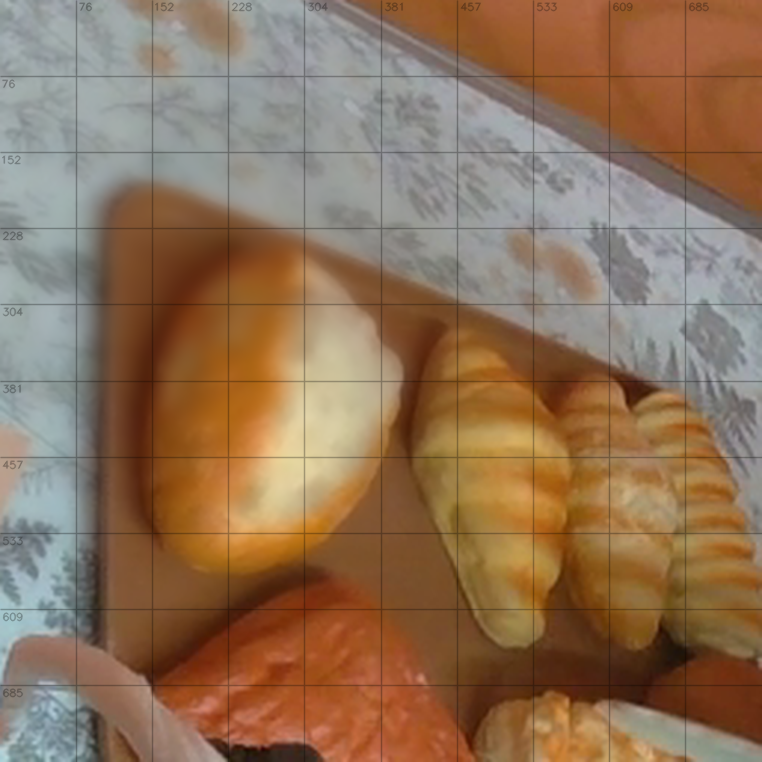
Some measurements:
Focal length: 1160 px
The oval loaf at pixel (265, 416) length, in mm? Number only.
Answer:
129
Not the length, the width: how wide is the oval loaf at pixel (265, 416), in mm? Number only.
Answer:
92
